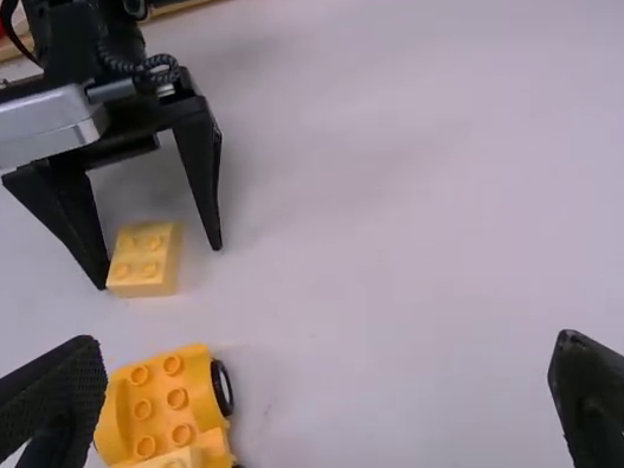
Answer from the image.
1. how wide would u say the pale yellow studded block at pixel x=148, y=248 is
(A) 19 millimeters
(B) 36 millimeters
(B)
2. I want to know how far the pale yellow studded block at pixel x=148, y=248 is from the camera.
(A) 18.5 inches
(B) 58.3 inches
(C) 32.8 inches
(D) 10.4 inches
(D)
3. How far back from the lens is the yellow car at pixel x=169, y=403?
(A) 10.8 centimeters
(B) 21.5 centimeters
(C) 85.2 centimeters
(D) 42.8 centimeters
(B)
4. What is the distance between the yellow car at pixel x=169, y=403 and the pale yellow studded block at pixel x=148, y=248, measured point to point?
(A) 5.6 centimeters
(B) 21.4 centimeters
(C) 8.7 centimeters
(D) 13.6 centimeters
(C)
